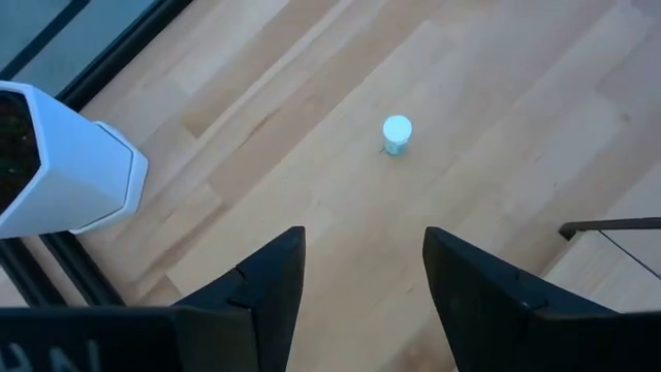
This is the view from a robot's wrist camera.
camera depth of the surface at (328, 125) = 39 cm.
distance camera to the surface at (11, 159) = 28 cm.
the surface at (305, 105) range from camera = 39 cm.
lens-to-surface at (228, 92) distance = 41 cm.
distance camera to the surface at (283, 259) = 8 cm.
